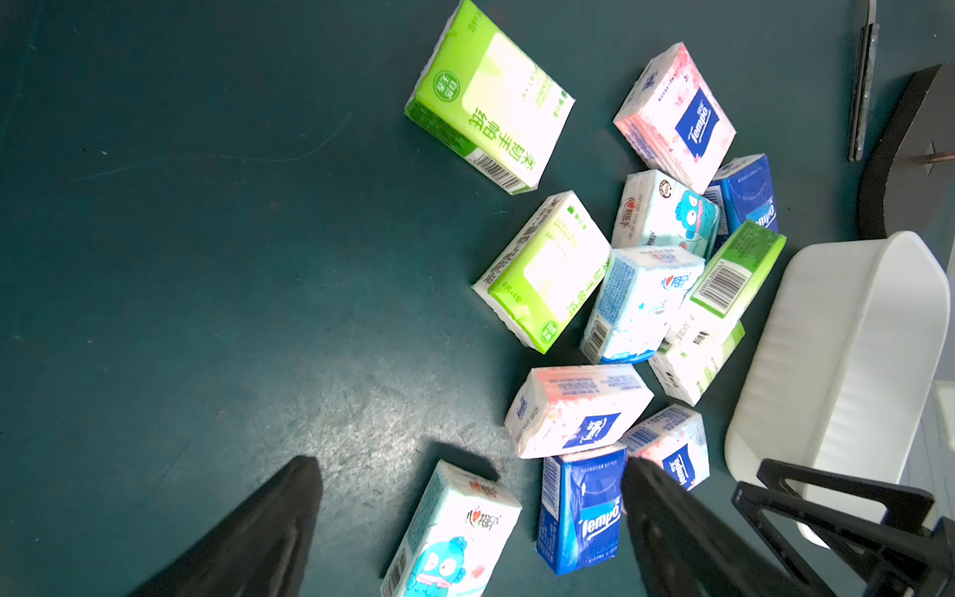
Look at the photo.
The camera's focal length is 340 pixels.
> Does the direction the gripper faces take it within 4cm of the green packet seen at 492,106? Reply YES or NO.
NO
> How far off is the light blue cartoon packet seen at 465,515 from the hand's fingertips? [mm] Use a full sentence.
The light blue cartoon packet seen at 465,515 sits 104mm from the gripper's fingertips.
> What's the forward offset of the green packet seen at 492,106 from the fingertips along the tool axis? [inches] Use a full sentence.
The green packet seen at 492,106 lies ahead of the gripper tips, along the gripper axis, by 4.6in.
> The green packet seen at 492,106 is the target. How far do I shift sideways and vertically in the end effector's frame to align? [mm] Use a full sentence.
In the gripper's frame, pointing the fingers straight at the green packet seen at 492,106 calls for a shift of 9mm to the right and 89mm up.
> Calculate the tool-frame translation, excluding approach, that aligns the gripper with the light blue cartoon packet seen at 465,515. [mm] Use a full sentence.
To line the gripper up with the light blue cartoon packet seen at 465,515 in its own frame, it should move 4mm to the left and 93mm down.
